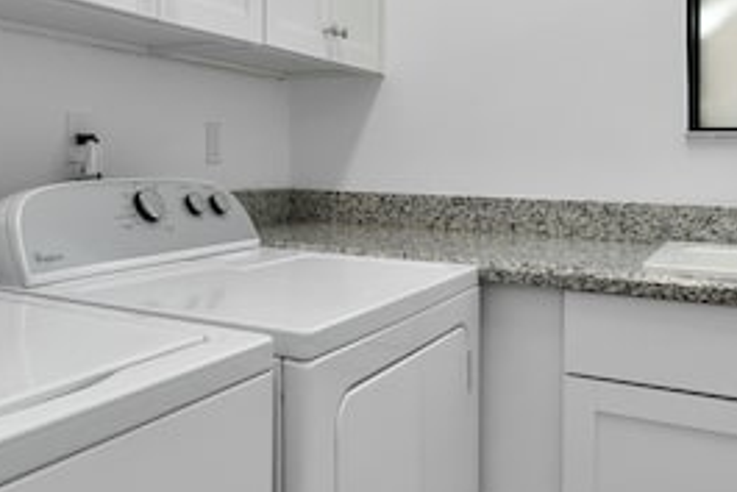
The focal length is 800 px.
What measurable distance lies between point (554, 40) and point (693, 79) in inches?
13.8

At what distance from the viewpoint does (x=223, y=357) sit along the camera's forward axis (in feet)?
2.90

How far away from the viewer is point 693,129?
6.98 feet

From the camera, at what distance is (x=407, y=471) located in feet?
4.46

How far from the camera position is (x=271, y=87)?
2.42 m

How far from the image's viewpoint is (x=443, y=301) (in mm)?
1506

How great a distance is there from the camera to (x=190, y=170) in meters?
2.03

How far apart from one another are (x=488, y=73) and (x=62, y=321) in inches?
62.8

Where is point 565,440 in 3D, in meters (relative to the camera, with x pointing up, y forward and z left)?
(-0.37, 1.73, -0.37)

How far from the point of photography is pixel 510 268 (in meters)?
1.71

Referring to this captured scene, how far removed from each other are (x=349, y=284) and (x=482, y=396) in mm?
531

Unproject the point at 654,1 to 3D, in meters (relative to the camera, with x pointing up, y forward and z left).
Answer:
(0.64, 2.12, -0.72)

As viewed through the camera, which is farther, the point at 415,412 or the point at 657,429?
the point at 657,429

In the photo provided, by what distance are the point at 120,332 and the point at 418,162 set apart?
61.1 inches

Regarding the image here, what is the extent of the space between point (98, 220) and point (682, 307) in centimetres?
108

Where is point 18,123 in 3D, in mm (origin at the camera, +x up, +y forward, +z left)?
(245, 1504, 707)

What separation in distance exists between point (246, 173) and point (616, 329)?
111cm

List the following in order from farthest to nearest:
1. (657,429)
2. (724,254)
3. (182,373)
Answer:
(724,254) > (657,429) > (182,373)

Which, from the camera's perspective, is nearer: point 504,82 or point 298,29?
point 298,29

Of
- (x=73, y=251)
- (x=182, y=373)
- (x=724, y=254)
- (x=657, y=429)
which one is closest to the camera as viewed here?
(x=182, y=373)

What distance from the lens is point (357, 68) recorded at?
224 cm

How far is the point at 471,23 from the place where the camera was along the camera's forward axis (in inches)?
90.4

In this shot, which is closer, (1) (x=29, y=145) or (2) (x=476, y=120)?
(1) (x=29, y=145)
